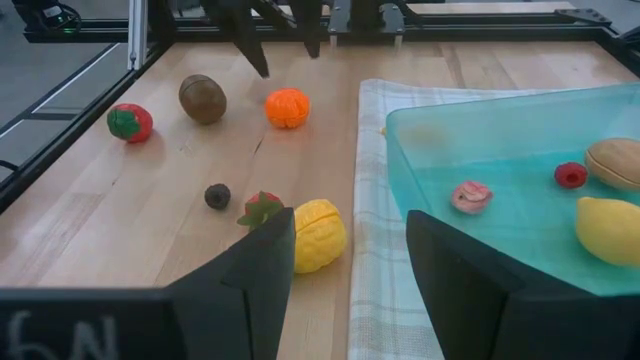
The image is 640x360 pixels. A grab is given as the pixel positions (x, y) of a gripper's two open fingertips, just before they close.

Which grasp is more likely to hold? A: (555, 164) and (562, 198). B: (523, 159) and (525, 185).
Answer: A

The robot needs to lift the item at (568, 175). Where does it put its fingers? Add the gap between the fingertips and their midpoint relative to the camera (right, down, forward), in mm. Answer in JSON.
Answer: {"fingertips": [[553, 166], [578, 198]], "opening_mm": 42, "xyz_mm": [226, 5, 294]}

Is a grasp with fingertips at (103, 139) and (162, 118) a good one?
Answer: Yes

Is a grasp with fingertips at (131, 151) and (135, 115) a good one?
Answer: Yes

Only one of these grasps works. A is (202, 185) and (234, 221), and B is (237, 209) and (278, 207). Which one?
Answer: A

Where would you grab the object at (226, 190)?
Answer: [[199, 203], [240, 196]]

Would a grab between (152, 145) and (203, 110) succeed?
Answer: No

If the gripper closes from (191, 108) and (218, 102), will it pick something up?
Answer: No

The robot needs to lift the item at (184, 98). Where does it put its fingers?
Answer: [[174, 113], [234, 97]]

